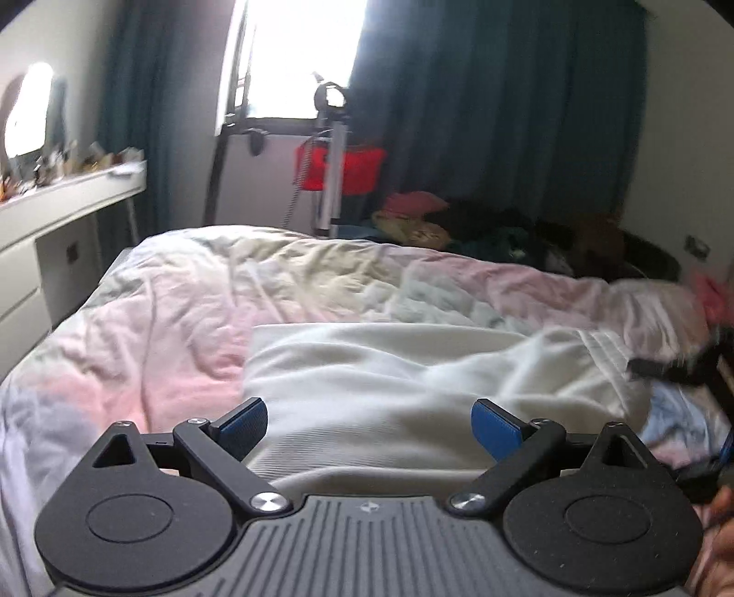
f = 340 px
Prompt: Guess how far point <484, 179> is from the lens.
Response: 1.65 metres

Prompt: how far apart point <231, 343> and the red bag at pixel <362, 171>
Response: 1.10 metres

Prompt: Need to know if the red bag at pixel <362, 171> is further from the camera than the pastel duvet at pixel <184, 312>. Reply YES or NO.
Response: YES

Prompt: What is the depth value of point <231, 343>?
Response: 0.38 metres

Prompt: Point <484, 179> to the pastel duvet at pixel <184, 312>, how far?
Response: 1.67 metres

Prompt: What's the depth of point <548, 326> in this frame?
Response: 0.57 metres

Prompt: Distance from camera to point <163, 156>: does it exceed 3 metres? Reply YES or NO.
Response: NO

